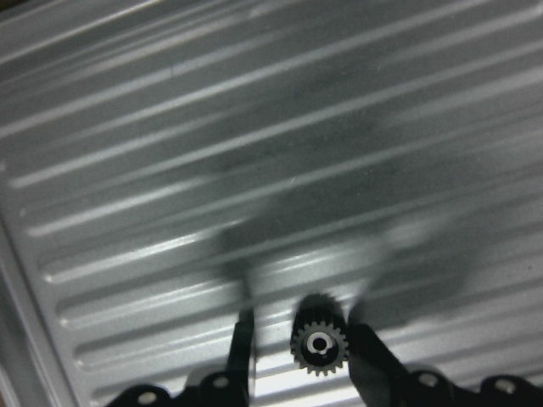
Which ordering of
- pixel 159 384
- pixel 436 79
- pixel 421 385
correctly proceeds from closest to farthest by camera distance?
pixel 421 385, pixel 436 79, pixel 159 384

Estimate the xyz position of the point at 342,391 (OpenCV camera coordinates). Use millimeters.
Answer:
(27, 74, 154)

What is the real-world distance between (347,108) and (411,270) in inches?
2.49

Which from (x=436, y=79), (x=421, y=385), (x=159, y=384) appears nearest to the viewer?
(x=421, y=385)

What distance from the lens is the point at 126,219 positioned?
0.151 metres

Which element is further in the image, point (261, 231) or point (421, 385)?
point (261, 231)

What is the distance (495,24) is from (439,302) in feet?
0.323

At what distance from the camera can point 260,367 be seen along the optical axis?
15.6 cm

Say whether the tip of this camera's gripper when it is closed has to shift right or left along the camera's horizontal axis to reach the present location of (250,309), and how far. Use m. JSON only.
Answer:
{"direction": "left", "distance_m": 0.020}

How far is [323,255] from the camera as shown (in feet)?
0.483

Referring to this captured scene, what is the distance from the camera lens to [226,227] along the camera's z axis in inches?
5.85

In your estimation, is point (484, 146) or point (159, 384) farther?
point (159, 384)

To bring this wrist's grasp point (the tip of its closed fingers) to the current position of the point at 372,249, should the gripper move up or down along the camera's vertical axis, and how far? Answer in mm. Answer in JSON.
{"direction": "up", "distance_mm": 41}

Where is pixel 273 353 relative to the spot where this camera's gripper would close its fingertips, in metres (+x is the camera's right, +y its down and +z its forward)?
(-0.012, 0.001, -0.006)

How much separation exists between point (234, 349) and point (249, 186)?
57mm

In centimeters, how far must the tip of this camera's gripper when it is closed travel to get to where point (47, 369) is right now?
10.6

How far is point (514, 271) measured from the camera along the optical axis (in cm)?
14.2

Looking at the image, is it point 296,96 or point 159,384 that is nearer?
point 296,96

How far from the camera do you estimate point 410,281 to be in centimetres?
14.6

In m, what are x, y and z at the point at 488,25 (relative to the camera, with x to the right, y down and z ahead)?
(0.072, -0.060, 0.131)

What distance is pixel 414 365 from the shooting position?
150 millimetres

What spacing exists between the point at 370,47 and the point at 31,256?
15.1 centimetres

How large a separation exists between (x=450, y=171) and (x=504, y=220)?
0.026 meters

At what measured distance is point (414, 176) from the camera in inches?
5.53

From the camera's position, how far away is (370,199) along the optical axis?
0.143 m

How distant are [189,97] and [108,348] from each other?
0.106 meters

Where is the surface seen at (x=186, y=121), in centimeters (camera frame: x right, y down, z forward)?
(-3.2, -3.0, 14.4)
